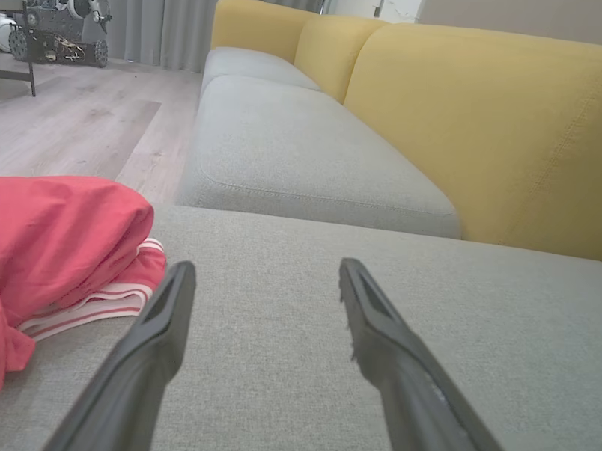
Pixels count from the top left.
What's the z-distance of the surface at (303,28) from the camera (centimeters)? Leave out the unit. 262.1
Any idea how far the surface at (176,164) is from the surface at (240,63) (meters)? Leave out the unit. 0.756
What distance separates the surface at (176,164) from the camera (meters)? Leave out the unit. 1.499
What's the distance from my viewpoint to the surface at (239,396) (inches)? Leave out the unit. 9.2
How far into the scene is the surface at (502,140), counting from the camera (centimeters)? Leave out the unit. 76.8
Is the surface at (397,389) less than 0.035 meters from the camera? no
